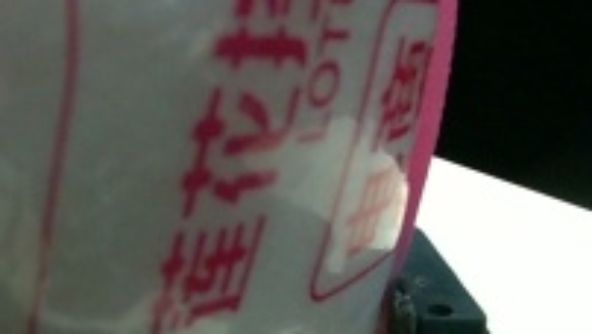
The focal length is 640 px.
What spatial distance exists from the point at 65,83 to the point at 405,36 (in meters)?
0.03

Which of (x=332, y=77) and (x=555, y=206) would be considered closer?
(x=332, y=77)

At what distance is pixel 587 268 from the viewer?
26.8cm

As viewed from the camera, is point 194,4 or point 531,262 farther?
point 531,262

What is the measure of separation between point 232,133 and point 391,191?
24mm

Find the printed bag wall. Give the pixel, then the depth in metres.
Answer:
(1, 121), 0.043 metres

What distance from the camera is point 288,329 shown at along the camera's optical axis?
0.228 ft

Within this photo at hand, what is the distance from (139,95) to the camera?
0.05 m

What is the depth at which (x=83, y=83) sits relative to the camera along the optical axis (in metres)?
0.04

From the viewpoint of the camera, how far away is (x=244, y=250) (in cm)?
6.1

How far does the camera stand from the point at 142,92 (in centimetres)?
4.8

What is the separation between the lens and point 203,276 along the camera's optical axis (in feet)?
0.19

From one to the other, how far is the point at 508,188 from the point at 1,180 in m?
0.31

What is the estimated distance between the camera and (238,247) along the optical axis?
2.37 inches

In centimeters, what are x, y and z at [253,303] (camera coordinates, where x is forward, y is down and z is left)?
(6.4, 1.4, 0.4)

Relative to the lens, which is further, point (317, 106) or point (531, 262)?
point (531, 262)

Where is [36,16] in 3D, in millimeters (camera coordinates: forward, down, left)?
(42, -10, 17)
